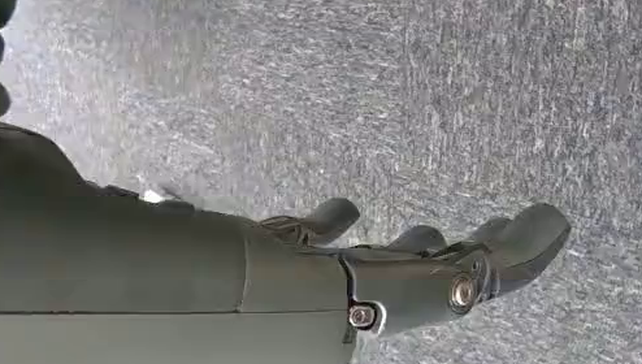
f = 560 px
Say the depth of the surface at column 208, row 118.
approx. 121.3 cm
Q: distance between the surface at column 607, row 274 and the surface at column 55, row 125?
approx. 178.6 cm
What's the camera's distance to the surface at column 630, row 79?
approx. 55.6 cm
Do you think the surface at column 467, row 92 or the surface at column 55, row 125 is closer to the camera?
the surface at column 467, row 92
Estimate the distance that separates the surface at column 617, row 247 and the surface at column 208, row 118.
approx. 85.6 cm
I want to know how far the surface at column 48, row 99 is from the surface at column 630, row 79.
approx. 181.9 cm
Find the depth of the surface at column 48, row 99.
approx. 192.8 cm
